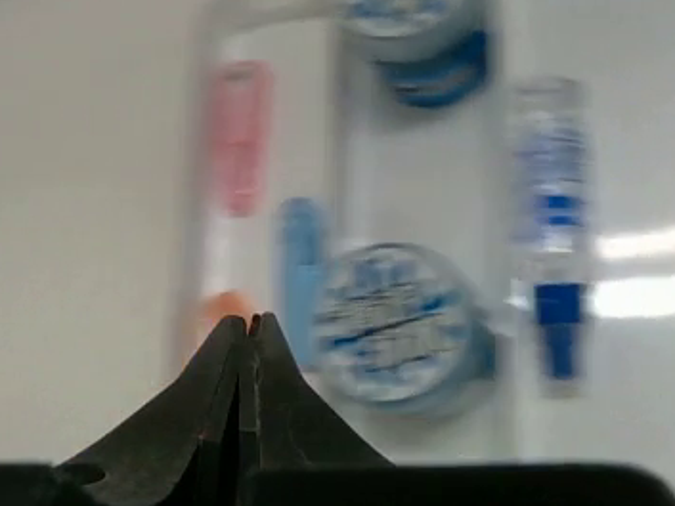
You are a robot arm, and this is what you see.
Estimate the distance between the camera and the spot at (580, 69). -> Its depth is about 355 millimetres.
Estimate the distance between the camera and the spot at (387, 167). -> Its depth is about 376 millimetres.
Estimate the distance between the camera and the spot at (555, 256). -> Its depth is about 338 millimetres.
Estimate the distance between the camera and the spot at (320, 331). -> Its depth is about 293 millimetres.
